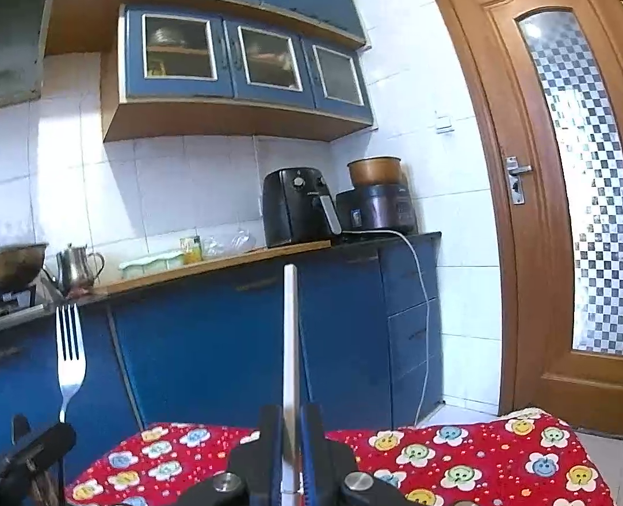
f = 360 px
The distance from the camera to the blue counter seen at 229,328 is 30.9 inches.
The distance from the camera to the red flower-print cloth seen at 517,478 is 9.2 inches.
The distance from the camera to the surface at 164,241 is 46.9 inches.
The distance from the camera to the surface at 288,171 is 48.1 inches.
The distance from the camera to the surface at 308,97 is 51.0 inches.
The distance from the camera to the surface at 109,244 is 41.6 inches.
